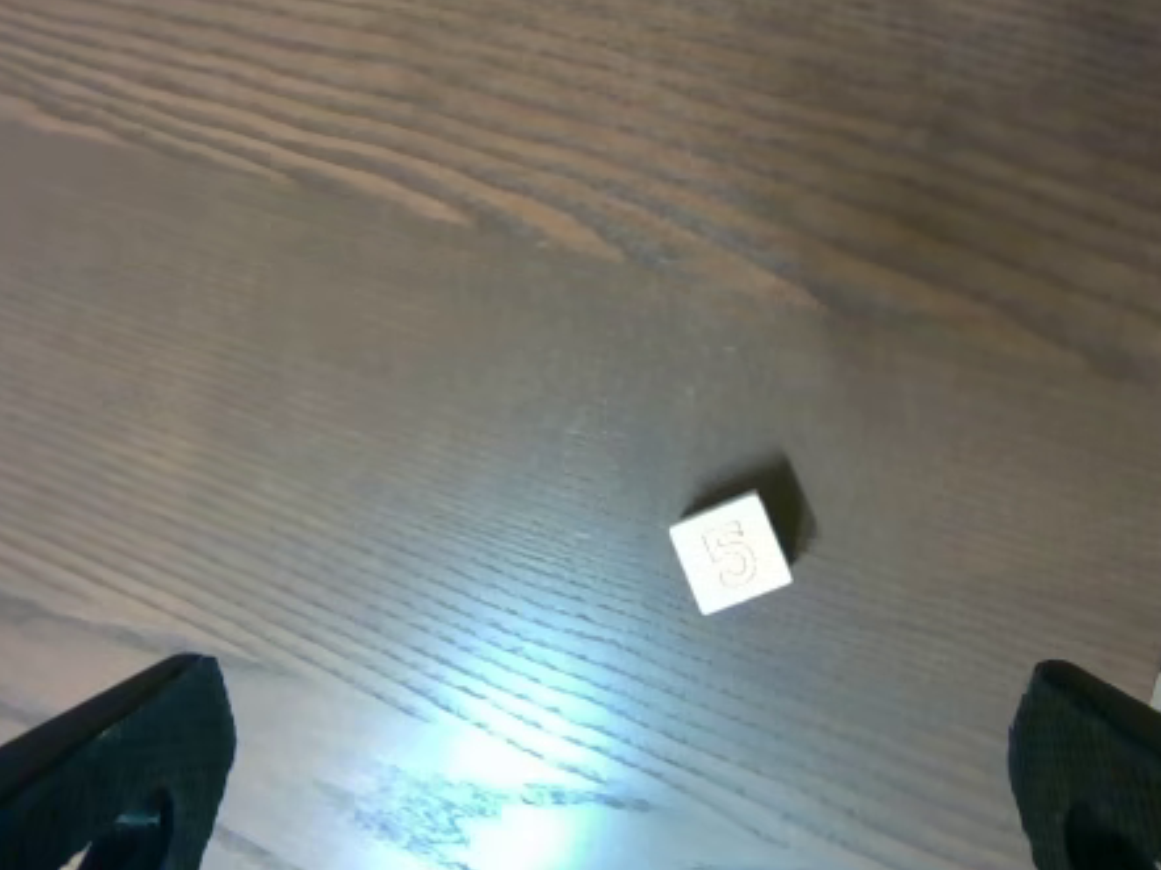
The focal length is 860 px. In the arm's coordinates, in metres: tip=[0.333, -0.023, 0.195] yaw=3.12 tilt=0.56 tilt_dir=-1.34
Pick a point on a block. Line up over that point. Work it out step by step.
Block: pixel (731, 555)
Where the gripper would land: (694, 554)
Error right in the picture ≈ 0.012 m
Error up in the picture ≈ 0.000 m
Picture right, in the arm's axes = (cos(yaw), sin(yaw)) = (cos(3.12), sin(3.12)) = (-1.000, 0.022)
Picture up, in the arm's axes = (-sin(yaw), cos(yaw)) = (-0.022, -1.000)
Move = error right · picture right + error up · picture up = 0.012 · (-1.000, 0.022) + 0.000 · (-0.022, -1.000) = (-0.012, 0.000) m
New position = tip + move = (0.333, -0.023) + (-0.012, 0.000) = (0.321, -0.023) m
Length of the move = √((-0.012)² + 0.000²) = 0.012 m
Lined up before moving (within 0.02 m)? 0.012 < 0.02, so yes
